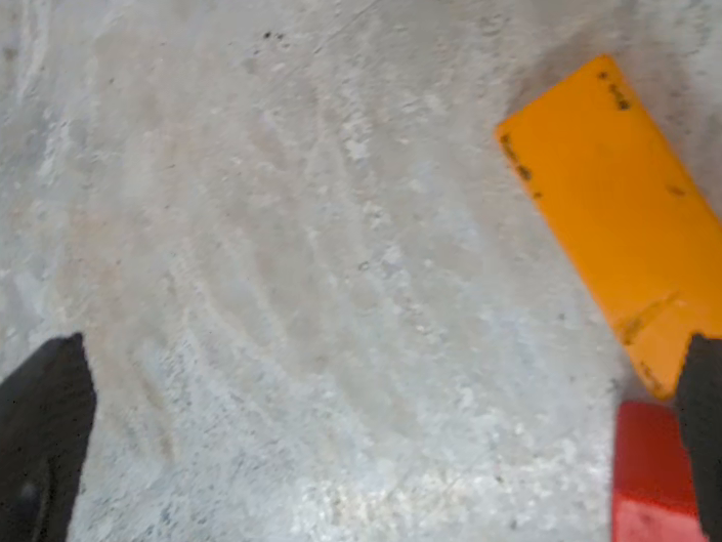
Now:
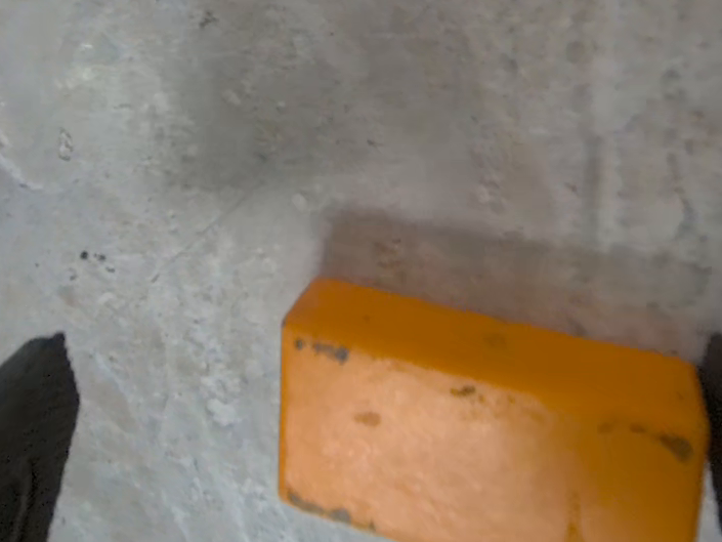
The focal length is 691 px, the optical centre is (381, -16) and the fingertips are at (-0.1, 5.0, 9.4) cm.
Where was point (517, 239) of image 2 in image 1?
[581, 11]
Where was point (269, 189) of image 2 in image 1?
out of view
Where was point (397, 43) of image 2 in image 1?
out of view
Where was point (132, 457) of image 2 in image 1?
[281, 189]
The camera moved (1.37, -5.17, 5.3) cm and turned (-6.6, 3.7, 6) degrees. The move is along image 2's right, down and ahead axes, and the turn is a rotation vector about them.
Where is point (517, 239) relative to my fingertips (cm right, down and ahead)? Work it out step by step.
Match in image 1: (581, 11)
Lens distortion: small
With the camera's turn undone = (581, 11) rotated by (6.6, -3.7, -6) degrees = (532, -87)
Disparity in y = -87 − 239 = -326 px
Pixels from centre = -87 − (-16) = -71 px
Depth = (focal length × move down − pixels from centre × move ahead) ÷ disparity = (691 × (-5.17) − (-71) × 5.3) ÷ (-326) = (-3572.47 − (-376.3)) ÷ (-326) = -3196.17 ÷ (-326) = 9.8 cm
Right of the camera ≈ 1.9 cm
Down from the camera ≈ 3.4 cm
Offset = (right, down, depth) − fingertips = (1.9, 3.4, 9.8) − (-0.1, 5.0, 9.4) = (2.0, -1.6, 0.4) cm
Between the fingers? maybe
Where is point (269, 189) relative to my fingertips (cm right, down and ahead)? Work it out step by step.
Match in image 1: out of view, so can't triangulate
Estimated depth ≈ 11.5 cm
Right of the camera ≈ -1.8 cm
Down from the camera ≈ 3.2 cm
Offset = (right, down, depth) − fingertips = (-1.8, 3.2, 11.5) − (-0.1, 5.0, 9.4) = (-1.7, -1.8, 2.1) cm
Between the fingers? no
